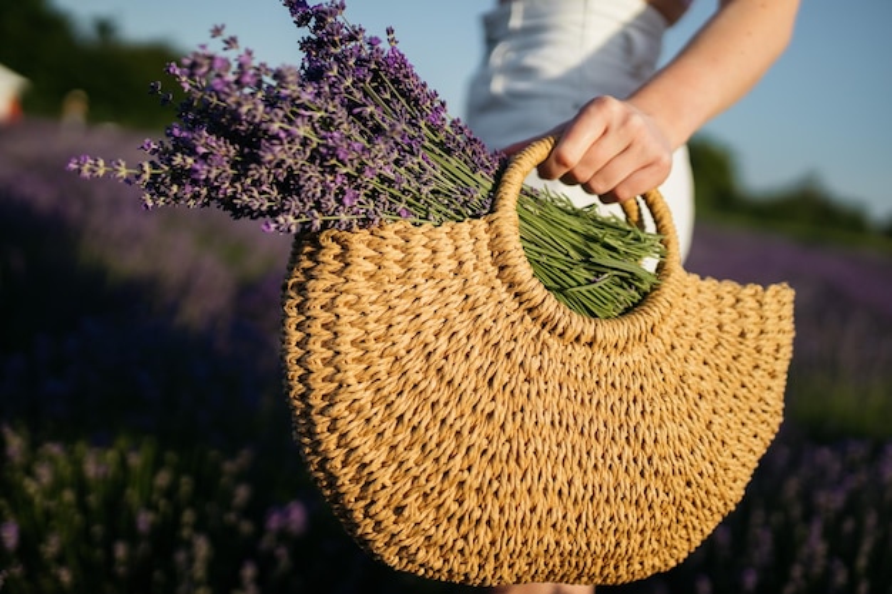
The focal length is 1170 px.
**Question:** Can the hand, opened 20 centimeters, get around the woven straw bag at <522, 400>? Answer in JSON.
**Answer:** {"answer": false}

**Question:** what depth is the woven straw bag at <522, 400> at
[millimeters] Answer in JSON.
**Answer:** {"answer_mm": 881}

